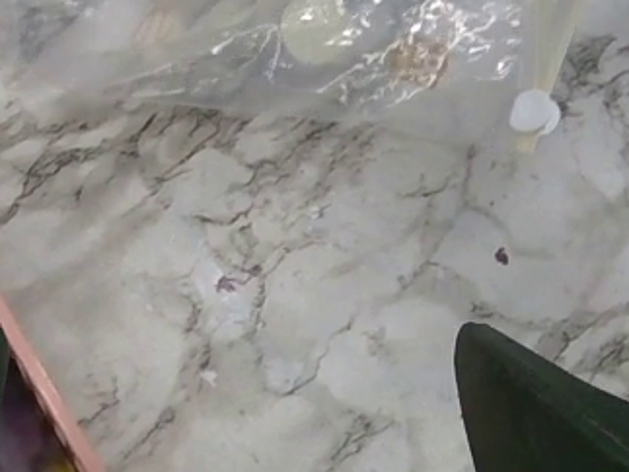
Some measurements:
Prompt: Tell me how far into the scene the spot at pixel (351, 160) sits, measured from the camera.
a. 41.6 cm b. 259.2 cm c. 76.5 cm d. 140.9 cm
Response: a

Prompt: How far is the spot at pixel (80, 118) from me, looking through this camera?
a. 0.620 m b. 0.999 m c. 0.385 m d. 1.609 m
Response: c

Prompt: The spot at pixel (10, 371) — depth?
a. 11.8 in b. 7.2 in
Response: a

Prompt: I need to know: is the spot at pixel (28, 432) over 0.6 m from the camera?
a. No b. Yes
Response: a

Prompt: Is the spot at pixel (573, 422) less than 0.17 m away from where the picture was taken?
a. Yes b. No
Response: a

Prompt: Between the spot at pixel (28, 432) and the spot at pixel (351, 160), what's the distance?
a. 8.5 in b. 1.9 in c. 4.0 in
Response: a

